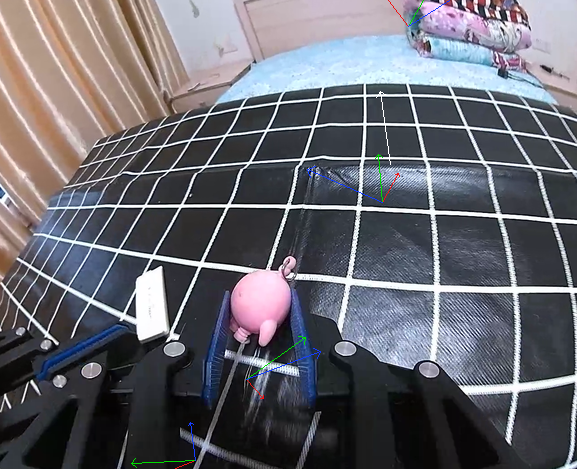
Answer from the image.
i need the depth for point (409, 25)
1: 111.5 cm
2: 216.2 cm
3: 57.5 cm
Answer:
1
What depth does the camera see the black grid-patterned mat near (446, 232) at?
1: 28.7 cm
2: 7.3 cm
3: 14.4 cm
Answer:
3
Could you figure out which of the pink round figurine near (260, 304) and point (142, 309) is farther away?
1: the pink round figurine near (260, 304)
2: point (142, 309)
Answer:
2
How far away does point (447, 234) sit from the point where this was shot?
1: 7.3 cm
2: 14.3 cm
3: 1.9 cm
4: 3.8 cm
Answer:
2
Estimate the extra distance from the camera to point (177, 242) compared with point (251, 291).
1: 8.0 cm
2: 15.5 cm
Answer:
1
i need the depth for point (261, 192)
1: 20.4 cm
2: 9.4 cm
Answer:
1
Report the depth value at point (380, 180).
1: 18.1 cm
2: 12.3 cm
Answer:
1
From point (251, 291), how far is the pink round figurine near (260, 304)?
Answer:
0.7 cm
